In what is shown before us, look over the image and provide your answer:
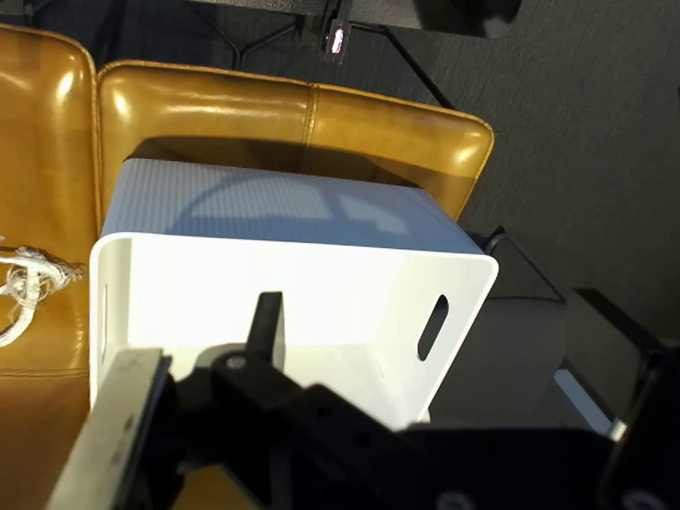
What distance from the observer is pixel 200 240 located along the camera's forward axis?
424 millimetres

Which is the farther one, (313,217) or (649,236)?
(649,236)

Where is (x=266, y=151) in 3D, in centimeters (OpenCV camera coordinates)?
(-8.2, -11.5, 57.8)

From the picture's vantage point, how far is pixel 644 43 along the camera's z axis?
1520 mm

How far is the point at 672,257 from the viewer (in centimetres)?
207.7

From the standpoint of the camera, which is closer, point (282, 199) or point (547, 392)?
point (282, 199)

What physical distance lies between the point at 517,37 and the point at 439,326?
1.107 m

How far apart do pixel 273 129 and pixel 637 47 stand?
1417mm

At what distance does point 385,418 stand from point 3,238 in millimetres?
505

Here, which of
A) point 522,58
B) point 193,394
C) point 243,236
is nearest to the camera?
point 193,394

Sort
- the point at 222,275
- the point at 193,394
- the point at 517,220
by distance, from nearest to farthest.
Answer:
the point at 193,394 < the point at 222,275 < the point at 517,220

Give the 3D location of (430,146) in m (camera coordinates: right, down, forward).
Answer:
(0.107, -0.129, 0.617)

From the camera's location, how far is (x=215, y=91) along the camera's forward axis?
52.6 cm

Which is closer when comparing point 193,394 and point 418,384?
point 193,394

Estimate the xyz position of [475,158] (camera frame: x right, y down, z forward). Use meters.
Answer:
(0.165, -0.118, 0.636)

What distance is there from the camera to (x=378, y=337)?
75.9cm

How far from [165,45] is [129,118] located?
0.822m

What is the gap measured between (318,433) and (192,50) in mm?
1313

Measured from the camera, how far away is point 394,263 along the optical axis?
0.695m

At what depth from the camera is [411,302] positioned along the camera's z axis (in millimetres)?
676

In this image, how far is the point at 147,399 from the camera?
0.100 m

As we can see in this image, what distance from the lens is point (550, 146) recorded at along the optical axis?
64.67 inches

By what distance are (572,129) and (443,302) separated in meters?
1.260
